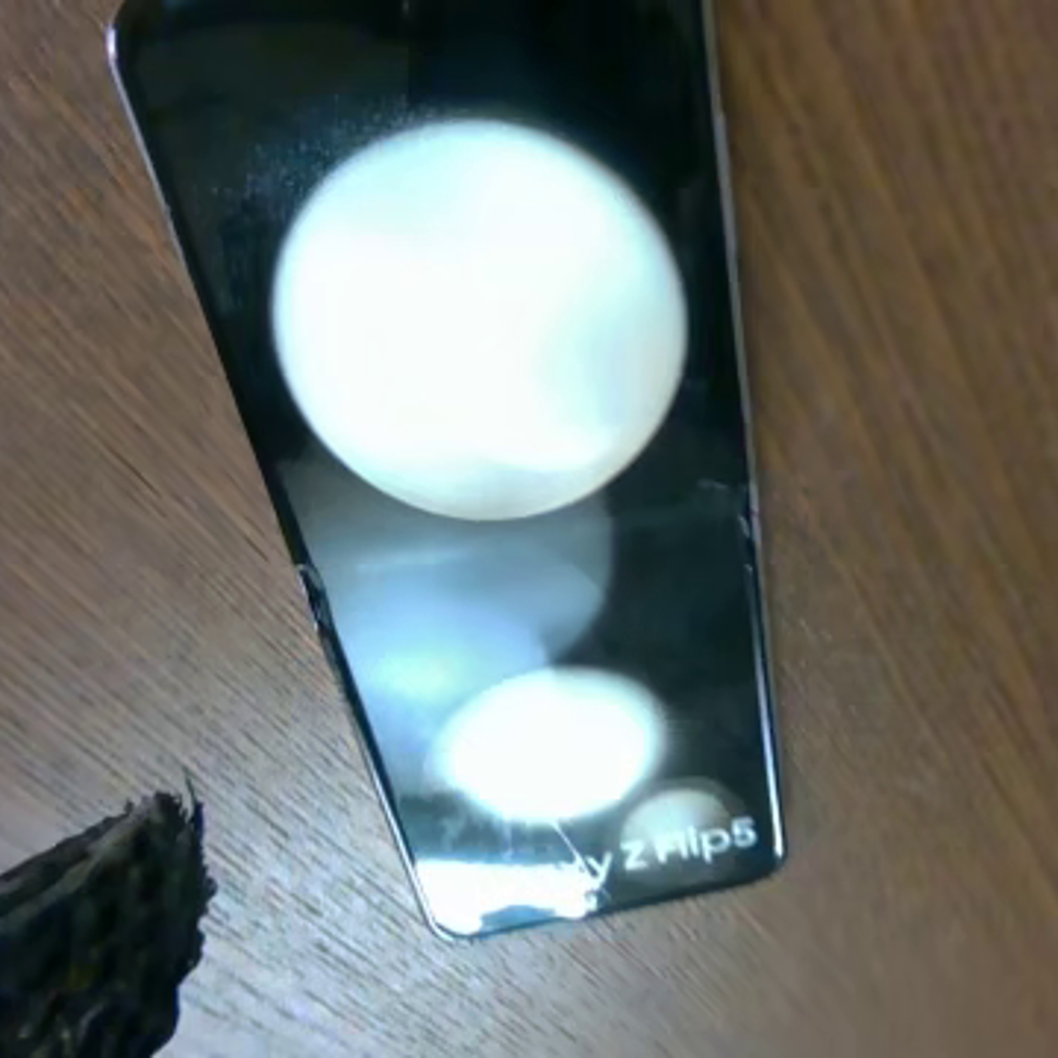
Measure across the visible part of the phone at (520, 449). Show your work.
True size ≈ 7.3 cm
Edges: (261, 472), (747, 430)
Apparent size = √((747 - 261)² + (472 - 430)²) = 488 px
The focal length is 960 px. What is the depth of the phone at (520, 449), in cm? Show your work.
Distance from the camera = focal length × true size / apparent size = 960 × 7.3 / 488 = 14.4 cm
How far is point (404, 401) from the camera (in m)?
0.137
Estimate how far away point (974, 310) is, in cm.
15.3
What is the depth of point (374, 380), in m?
0.135
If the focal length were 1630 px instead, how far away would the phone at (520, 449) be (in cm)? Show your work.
Distance from the camera = focal length × true size / apparent size = 1630 × 7.3 / 488 = 24.4 cm
